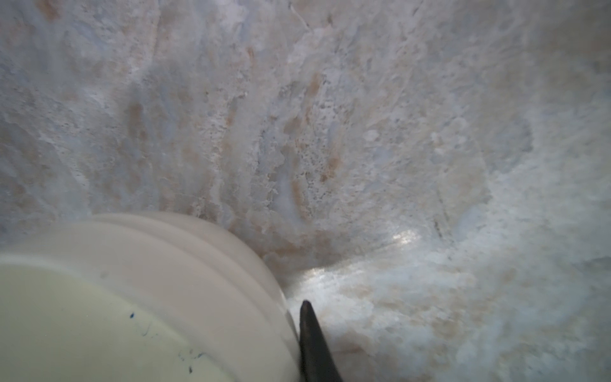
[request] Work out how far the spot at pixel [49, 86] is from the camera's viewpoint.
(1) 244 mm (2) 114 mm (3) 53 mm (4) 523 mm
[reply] (2) 114 mm
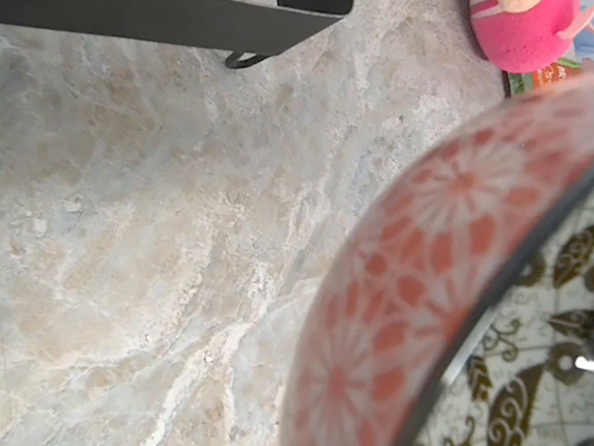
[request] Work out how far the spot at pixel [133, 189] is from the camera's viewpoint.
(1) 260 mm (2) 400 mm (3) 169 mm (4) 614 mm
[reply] (1) 260 mm
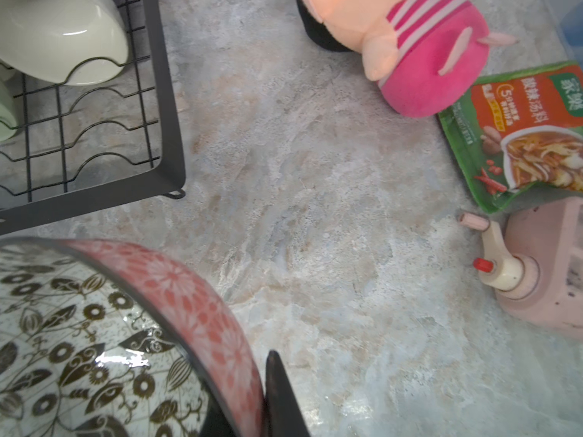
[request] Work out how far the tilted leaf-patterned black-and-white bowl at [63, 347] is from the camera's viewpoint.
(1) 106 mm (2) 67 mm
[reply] (1) 106 mm
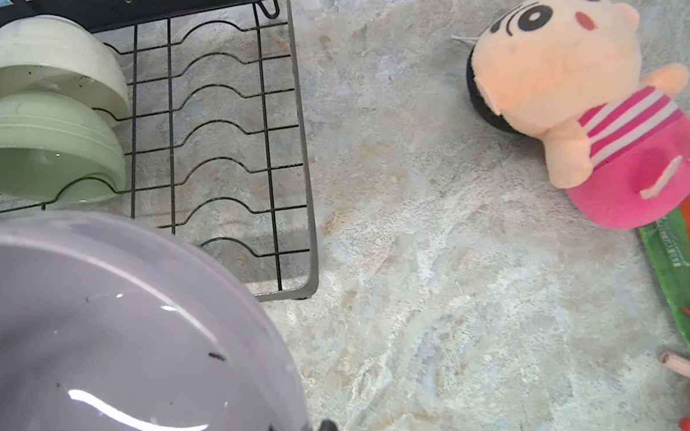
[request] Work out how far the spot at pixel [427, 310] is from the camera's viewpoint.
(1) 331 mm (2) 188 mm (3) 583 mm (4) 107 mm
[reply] (1) 331 mm
